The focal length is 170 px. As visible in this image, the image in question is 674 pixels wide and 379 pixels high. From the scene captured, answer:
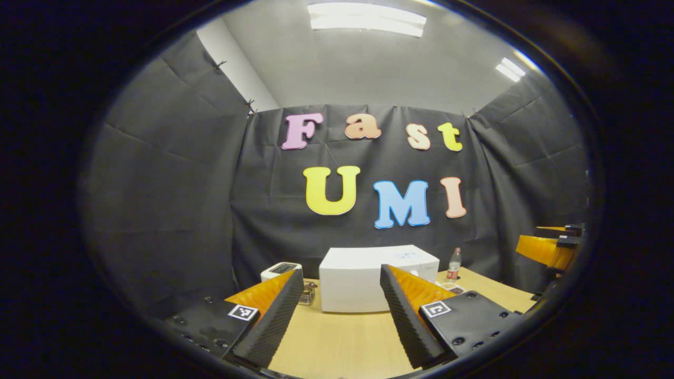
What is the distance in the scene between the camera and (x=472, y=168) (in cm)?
100.7

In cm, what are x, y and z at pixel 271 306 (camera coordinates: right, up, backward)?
(-3.9, -7.7, -7.3)

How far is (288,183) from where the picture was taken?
103.1 cm

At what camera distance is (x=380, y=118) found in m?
1.152

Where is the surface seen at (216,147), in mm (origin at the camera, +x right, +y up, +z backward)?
(-758, 325, -815)

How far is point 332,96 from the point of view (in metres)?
2.334

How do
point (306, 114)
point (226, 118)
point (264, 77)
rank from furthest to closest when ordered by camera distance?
1. point (264, 77)
2. point (306, 114)
3. point (226, 118)

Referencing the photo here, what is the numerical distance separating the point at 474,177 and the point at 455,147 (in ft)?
0.997

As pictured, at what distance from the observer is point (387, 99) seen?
2.220 metres

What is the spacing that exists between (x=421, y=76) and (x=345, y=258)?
8.596 ft

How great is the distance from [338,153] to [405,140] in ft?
1.648

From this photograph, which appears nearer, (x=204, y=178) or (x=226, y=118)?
(x=204, y=178)

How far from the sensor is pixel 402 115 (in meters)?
1.152

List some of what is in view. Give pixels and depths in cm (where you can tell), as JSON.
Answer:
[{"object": "white toaster", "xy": [279, 271]}, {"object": "white microwave oven", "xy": [368, 276], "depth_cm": 49.8}, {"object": "clear bottle", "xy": [453, 262]}, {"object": "wooden table", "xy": [337, 341]}]

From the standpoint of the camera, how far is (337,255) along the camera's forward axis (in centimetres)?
66.1

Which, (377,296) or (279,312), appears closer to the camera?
(279,312)

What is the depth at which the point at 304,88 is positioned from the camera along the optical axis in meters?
2.178

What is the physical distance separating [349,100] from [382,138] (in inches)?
73.05
